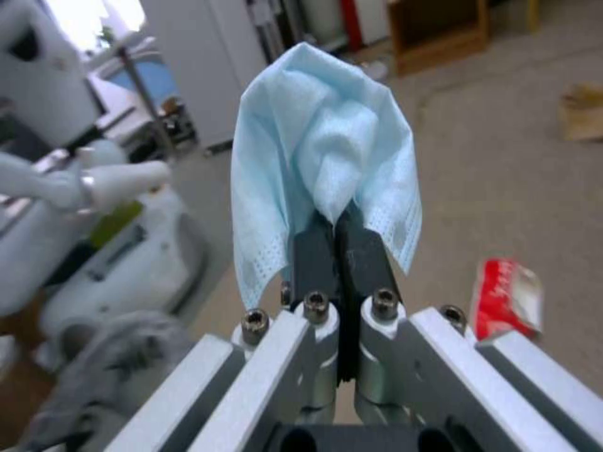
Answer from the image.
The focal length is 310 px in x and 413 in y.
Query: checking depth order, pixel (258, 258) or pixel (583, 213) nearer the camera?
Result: Pixel (258, 258), it seems.
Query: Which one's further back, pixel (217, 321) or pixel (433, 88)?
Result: It would be pixel (433, 88).
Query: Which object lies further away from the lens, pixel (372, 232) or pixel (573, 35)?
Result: Pixel (573, 35), it's more distant.
